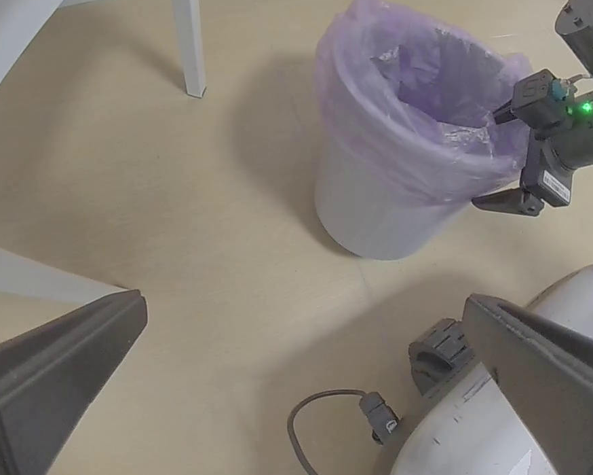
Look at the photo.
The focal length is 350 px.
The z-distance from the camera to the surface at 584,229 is 59.1 centimeters.
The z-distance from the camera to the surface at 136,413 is 42.2 centimeters.
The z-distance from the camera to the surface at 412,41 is 33.2 centimeters.
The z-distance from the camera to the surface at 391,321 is 49.9 centimeters.
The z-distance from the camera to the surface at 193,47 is 40.8 centimeters.
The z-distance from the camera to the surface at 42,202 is 44.9 centimeters.
